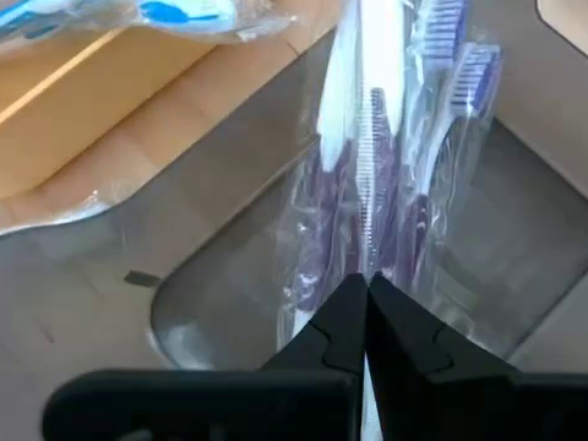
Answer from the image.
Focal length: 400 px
Tell me the distance from the viewpoint to the spot at 408,178. Use mm. Leave out the unit. -> 118
What's the camera's distance to the spot at 392,245 in mm? Leave out the unit. -> 115
Tell me: the wrapped purple toothbrush at 366,184 or the spot at 214,284, which is nearer the camera? -> wrapped purple toothbrush at 366,184
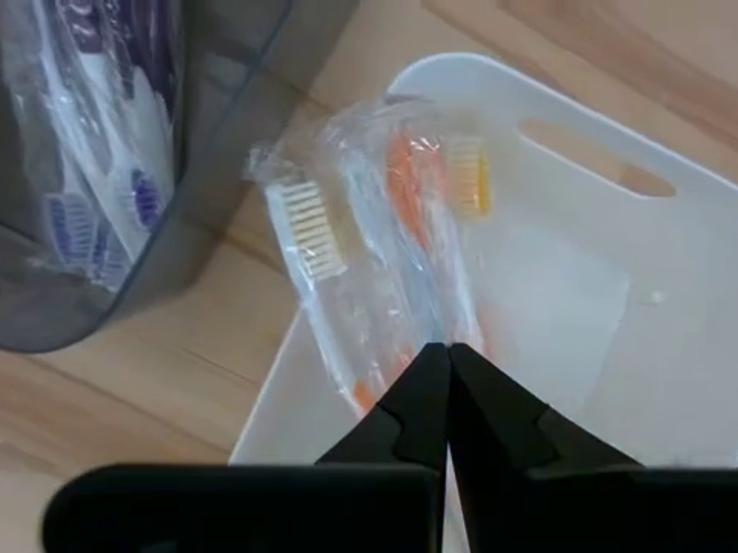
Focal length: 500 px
Tell me the distance from the viewpoint to the spot at 681,446. Use mm. Leave out the unit. -> 218
What's the camera's distance to the spot at 460,88 in mm? Leave out the unit. -> 219
Tell me: the spot at 558,314 or the spot at 60,143, which is nearer the camera? -> spot at 60,143
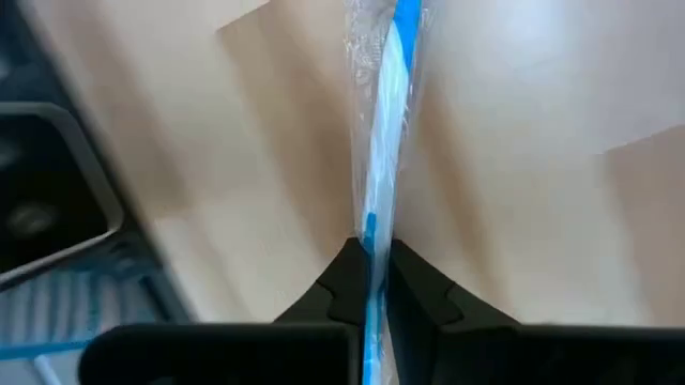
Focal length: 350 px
Tell me the distance from the viewpoint to the spot at 383,131. Use mm. Leave out the unit. -> 95
What's the camera's distance to the wrapped blue-and-white toothbrush at 382,127 in mm? Leave out the unit. -> 94
